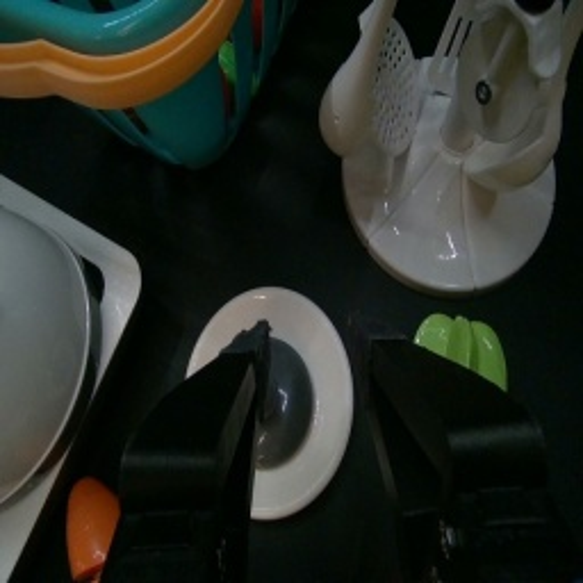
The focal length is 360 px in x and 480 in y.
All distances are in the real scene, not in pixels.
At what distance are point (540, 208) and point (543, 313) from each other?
0.167 ft

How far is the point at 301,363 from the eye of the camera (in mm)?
205

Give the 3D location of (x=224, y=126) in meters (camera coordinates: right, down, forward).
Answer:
(-0.042, -0.078, 0.222)

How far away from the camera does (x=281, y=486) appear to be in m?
0.191

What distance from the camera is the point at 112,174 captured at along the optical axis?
0.265m

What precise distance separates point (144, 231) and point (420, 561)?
22.1 centimetres

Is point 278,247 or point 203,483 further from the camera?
point 278,247

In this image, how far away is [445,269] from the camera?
21.5cm

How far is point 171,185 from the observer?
0.255 meters

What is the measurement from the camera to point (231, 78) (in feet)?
0.729

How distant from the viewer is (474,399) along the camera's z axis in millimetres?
81

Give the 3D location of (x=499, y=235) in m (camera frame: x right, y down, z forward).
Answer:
(0.127, -0.026, 0.216)

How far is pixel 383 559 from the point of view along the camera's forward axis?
0.604ft

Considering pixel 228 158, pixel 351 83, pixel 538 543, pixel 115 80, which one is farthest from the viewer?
pixel 228 158

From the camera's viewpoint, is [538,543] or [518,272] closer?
[538,543]

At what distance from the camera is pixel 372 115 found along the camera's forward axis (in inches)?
7.71

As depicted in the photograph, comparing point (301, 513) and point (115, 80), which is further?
point (301, 513)

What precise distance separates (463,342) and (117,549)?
16.7cm

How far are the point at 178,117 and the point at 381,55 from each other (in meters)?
0.115

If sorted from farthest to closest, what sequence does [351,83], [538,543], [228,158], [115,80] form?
[228,158] → [351,83] → [115,80] → [538,543]

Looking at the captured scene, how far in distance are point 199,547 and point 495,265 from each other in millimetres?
208

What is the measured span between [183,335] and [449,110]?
0.190 metres

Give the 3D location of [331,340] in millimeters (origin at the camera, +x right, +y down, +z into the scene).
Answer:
(23, 20, 204)
